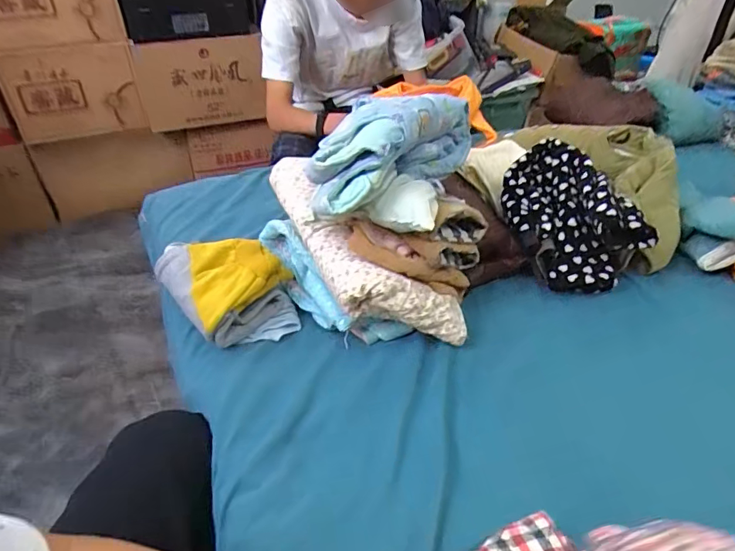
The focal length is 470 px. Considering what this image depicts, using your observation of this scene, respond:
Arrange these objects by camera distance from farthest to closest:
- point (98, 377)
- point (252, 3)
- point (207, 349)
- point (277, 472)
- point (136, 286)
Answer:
point (136, 286)
point (252, 3)
point (98, 377)
point (207, 349)
point (277, 472)

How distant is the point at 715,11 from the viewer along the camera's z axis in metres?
1.394

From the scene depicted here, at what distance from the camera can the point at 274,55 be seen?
117.9cm

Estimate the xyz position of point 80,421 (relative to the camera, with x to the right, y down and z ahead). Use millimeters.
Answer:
(-680, 347, 1094)

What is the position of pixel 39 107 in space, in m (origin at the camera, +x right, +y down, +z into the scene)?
(-1.071, -0.548, 1.502)

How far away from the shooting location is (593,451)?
1.882 ft

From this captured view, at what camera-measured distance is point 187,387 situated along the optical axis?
611 mm

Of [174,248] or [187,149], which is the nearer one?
[174,248]

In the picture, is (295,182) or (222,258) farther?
(295,182)

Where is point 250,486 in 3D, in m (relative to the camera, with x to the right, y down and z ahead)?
(-0.124, 0.224, 0.493)

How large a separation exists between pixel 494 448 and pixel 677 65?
4.912ft

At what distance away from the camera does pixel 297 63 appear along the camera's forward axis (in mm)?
1197

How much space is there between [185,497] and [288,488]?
162 mm

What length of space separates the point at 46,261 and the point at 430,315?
1523mm

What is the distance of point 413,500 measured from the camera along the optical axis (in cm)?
48.8

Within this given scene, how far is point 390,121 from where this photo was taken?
0.589 meters

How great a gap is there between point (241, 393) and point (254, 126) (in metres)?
1.323

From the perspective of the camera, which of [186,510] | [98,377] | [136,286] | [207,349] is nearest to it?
[186,510]

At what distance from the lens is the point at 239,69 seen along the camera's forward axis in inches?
62.30

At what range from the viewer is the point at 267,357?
0.647 metres

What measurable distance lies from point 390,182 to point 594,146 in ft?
1.772

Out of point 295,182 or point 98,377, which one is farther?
point 98,377

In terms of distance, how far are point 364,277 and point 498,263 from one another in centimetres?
28.4
